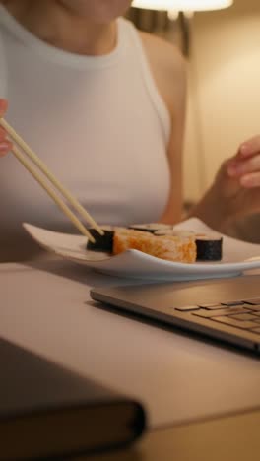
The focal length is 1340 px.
The direct distance between the wooden chopstick @ (52, 194) and the spot at pixel (47, 369) works out to 517 mm.
In camera coordinates, the wooden chopstick @ (52, 194) has a depth of 1468 mm.
The spot at pixel (23, 329) and the spot at pixel (109, 59) sit about 829 mm from each other.
The depth at the spot at pixel (109, 59) is 1932 mm.
With the spot at pixel (47, 369) set to zero depth, the spot at pixel (201, 342) sits at 170 mm.
